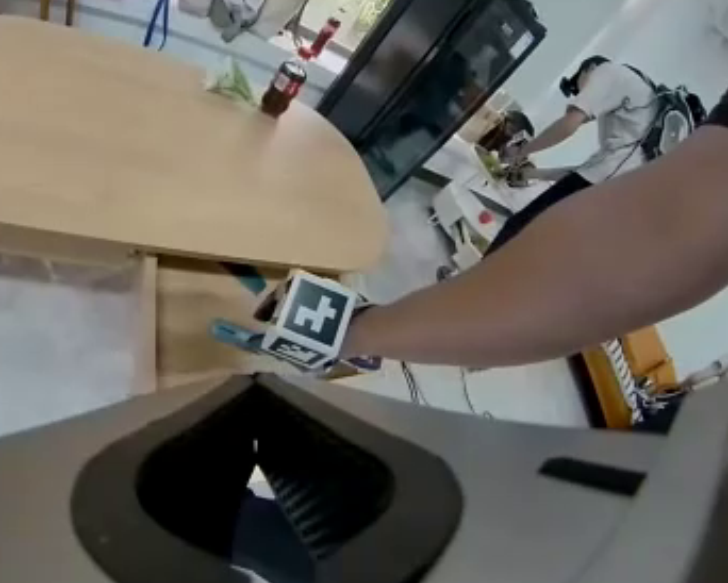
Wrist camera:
Q: Where along the depth axis is pixel (258, 271), counting from the camera? Answer in inches.
A: ~21 inches
Q: Given the black cabinet seen at (433, 69) and pixel (43, 143), return the one farther from the camera.
A: the black cabinet seen at (433, 69)
Q: Which one's further back, pixel (37, 250) or pixel (371, 22)?
A: pixel (371, 22)
Q: Tell me how far it is between pixel (37, 250) and the black cabinet seen at (433, 69). Answer in inches.
A: ~46 inches
